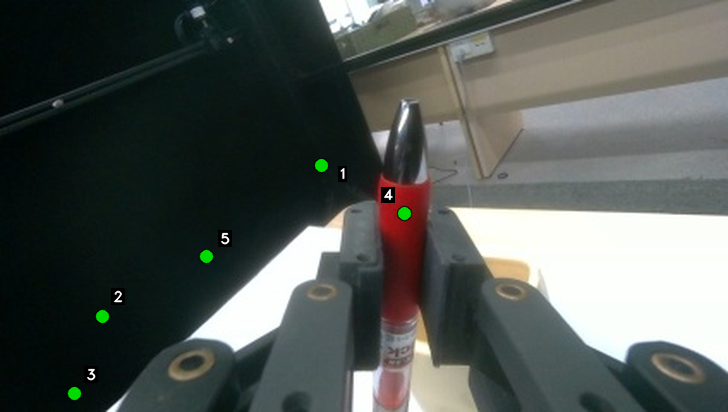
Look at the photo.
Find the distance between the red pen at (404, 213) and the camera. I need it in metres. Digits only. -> 0.085
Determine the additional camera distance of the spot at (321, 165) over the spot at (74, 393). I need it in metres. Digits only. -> 0.561
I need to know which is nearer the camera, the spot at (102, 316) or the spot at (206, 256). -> spot at (102, 316)
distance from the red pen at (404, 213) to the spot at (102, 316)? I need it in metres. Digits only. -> 1.262
